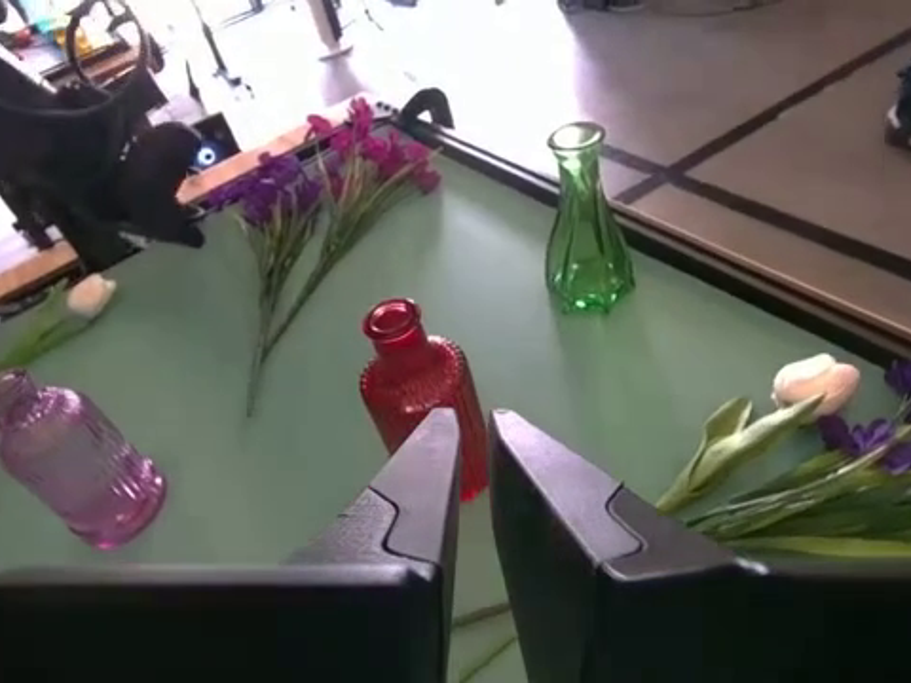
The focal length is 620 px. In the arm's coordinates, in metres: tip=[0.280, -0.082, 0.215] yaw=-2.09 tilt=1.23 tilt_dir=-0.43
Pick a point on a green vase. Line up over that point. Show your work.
Green vase: pixel (591, 277)
Going straight down, the gripper lands: below the picture
Gap right in the picture ≈ 0.061 m
Gap up in the picture ≈ 0.295 m
Picture right, in the arm's axes = (cos(yaw), sin(yaw)) = (cos(-2.09), sin(-2.09)) = (-0.496, -0.868)
Picture up, in the arm's axes = (-sin(yaw), cos(yaw)) = (0.868, -0.496)
Move = gap right × picture right + gap up × picture up = 0.061 × (-0.496, -0.868) + 0.295 × (0.868, -0.496) = (0.226, -0.199) m
Goal = tip + move = (0.280, -0.082) + (0.226, -0.199) = (0.506, -0.281) m
Distance to move = √(0.226² + (-0.199)²) = 0.301 m
Already lined up (within 0.02 m)? 0.301 ≥ 0.02, so no
